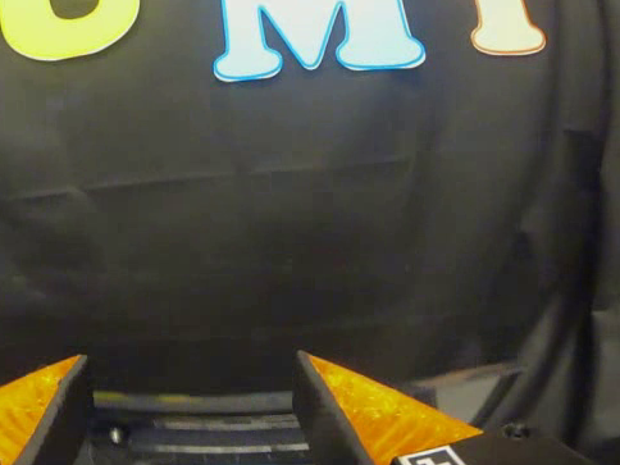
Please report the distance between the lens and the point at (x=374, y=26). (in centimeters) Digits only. 59.8
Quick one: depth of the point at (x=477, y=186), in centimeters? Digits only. 74.8
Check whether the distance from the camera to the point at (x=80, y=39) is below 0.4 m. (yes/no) no
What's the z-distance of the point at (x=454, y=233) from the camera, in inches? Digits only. 31.0
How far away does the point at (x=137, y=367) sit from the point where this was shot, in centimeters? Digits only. 84.9
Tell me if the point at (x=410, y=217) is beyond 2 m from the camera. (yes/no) no
